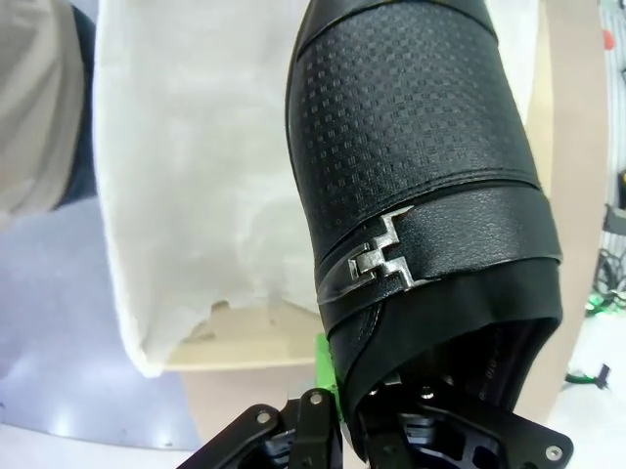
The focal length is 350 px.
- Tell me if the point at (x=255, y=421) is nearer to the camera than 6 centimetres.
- No
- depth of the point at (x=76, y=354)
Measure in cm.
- I'd say 125.4 centimetres.
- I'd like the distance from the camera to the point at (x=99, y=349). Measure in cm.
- I'd say 126.1 centimetres.
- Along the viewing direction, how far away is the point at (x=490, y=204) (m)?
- Estimated at 0.092 metres.
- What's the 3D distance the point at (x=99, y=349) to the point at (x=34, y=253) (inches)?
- Around 19.2 inches, point to point.
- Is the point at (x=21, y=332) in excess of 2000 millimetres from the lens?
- No
